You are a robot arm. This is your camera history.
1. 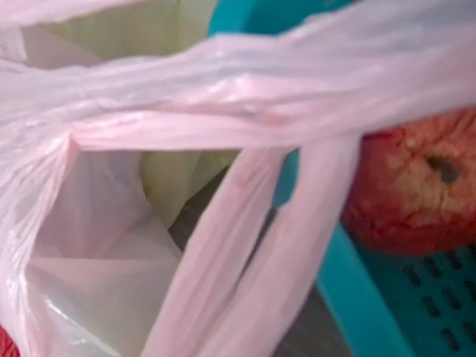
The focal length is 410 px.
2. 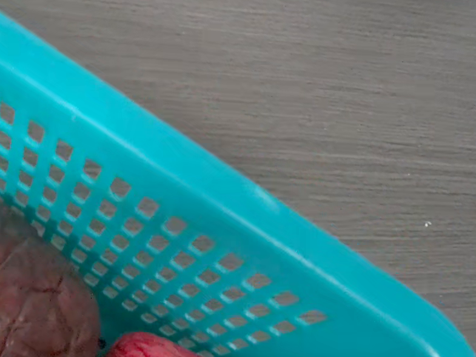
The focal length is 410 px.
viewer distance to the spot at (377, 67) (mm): 336
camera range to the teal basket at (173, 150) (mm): 118
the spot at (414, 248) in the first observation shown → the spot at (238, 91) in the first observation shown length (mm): 141
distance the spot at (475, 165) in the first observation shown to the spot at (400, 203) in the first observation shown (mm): 26
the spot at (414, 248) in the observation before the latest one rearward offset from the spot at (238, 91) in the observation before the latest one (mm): 118
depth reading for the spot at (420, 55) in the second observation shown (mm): 357
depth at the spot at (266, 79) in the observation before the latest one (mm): 73
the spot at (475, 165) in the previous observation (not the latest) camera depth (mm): 183
